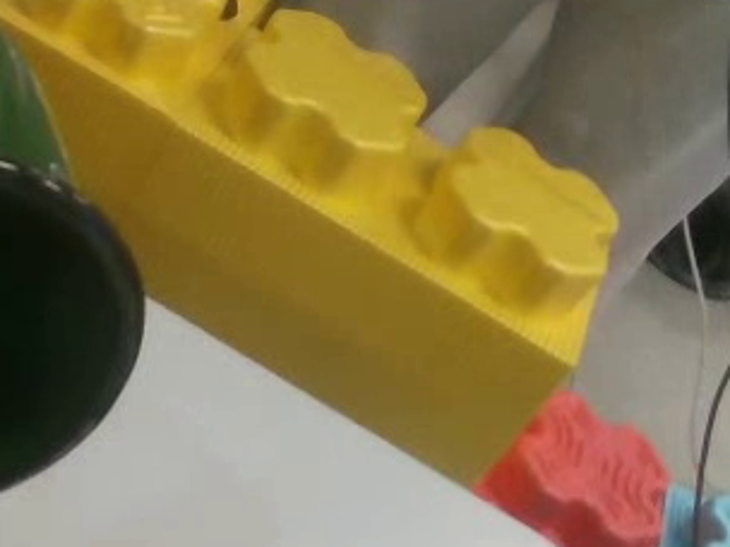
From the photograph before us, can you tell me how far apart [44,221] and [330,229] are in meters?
0.651

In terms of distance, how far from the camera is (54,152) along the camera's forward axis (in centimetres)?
27.3

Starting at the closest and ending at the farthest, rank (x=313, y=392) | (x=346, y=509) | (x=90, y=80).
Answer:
(x=346, y=509), (x=90, y=80), (x=313, y=392)

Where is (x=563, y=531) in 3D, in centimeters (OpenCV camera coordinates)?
(13.7, 18.1, 103.0)

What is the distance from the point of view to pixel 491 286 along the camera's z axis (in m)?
0.939

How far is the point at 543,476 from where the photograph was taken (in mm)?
1024

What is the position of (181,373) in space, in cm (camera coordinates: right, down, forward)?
(-7.8, 4.3, 61.7)

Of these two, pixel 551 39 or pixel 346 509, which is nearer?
pixel 346 509

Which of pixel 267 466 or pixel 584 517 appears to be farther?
pixel 584 517

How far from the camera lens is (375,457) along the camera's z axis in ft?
2.091

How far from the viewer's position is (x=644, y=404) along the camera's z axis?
1816 mm

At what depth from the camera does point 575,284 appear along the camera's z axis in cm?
93.0

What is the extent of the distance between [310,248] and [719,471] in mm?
995

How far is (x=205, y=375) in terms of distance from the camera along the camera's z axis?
0.623 m

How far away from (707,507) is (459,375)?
23.9 centimetres

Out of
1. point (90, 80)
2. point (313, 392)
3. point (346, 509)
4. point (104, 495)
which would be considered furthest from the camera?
point (313, 392)

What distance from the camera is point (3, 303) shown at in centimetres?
31.2

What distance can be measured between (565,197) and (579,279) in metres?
0.068

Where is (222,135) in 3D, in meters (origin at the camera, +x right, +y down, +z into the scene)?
(-0.091, -0.088, 0.924)

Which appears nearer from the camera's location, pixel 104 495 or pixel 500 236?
pixel 104 495

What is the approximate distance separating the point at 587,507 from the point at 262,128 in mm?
352

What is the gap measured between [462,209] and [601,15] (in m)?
0.194

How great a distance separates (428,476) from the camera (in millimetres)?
644
